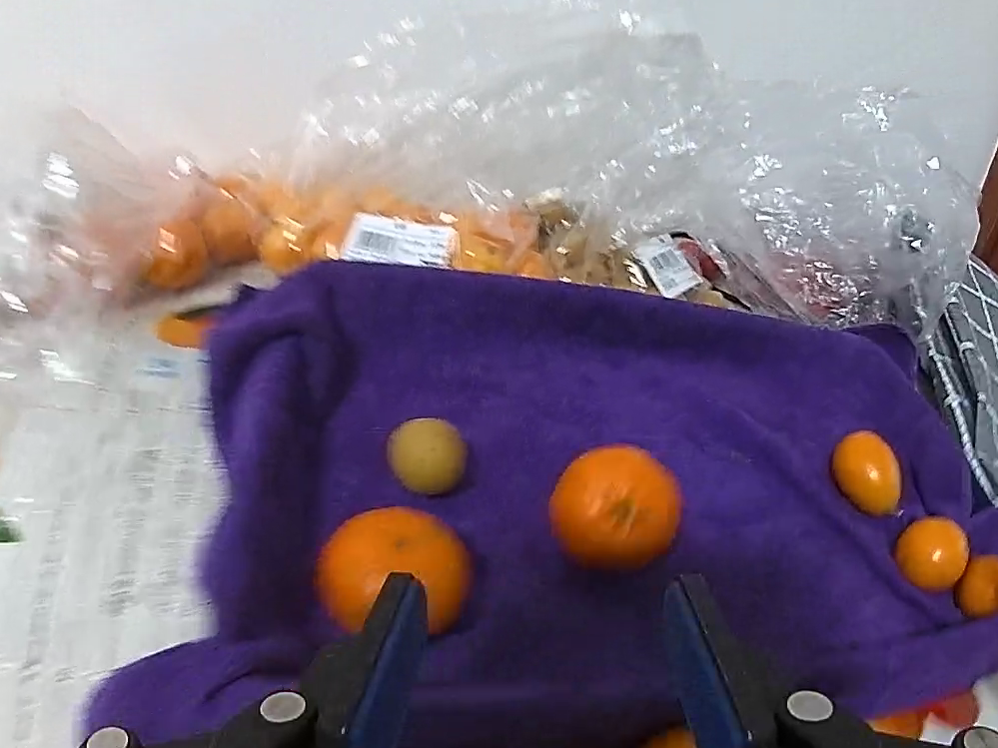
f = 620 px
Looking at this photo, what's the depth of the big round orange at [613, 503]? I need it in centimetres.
20.0 centimetres or so.
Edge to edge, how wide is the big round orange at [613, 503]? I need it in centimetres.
It's about 4.5 centimetres across.
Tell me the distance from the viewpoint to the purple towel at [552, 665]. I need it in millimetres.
The purple towel at [552, 665] sits about 180 millimetres away.
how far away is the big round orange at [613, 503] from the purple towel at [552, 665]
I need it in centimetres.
Approximately 5.6 centimetres.
